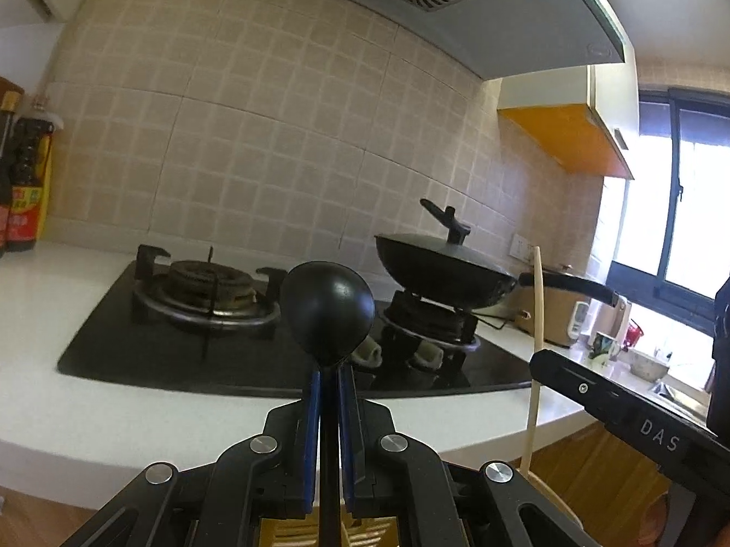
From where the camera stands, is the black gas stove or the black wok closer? The black gas stove.
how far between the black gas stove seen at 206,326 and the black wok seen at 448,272 37.8 centimeters.
